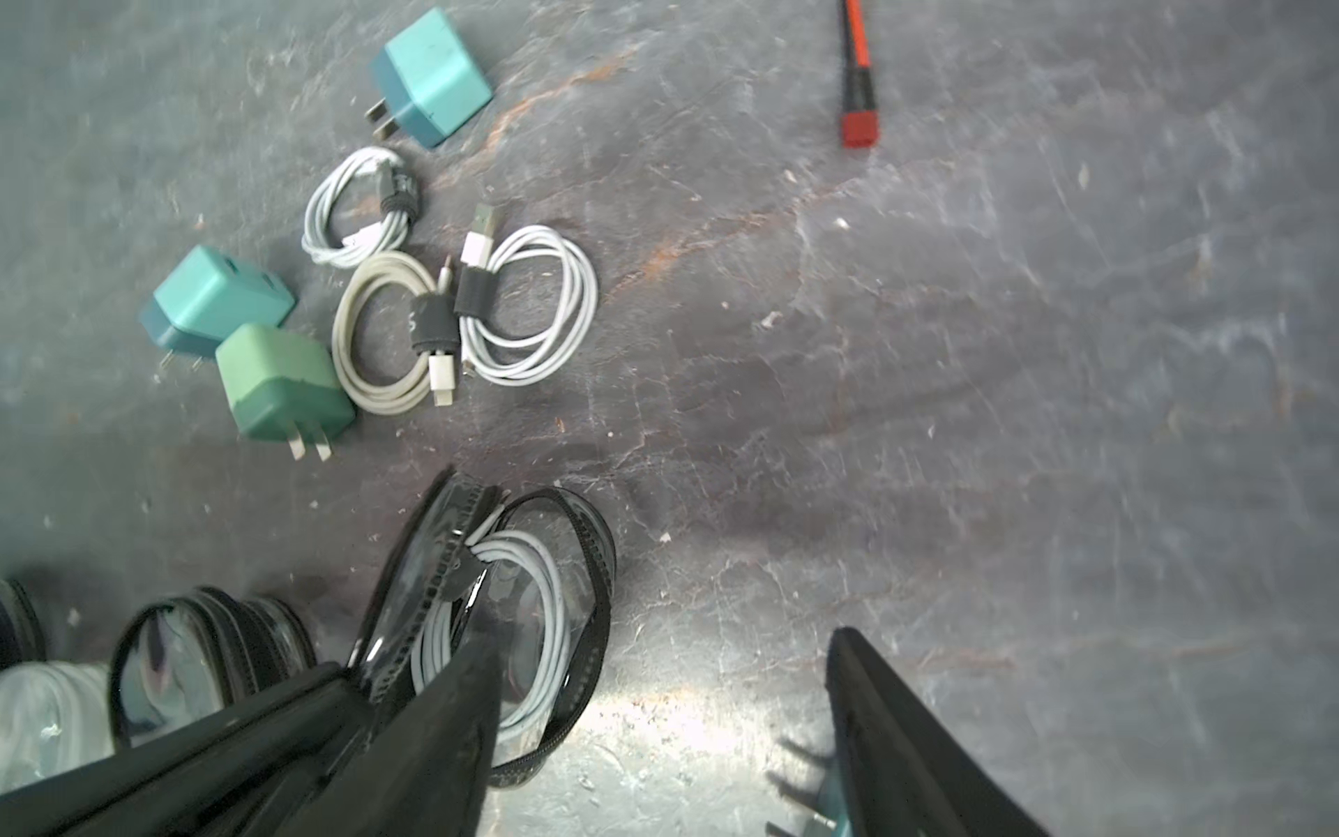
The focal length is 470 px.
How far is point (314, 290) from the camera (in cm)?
25.6
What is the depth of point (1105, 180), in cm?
17.4
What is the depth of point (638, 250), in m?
0.214
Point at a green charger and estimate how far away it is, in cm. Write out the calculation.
Location: (290, 405)
Edges: (260, 439), (306, 336)
Size in pixels = √((306 − 260)² + (439 − 336)²) = 113 px
Real size ≈ 5.2 cm
Depth = focal length × real size ÷ size in pixels = 470 × 5.2 ÷ 113 = 21.6 cm
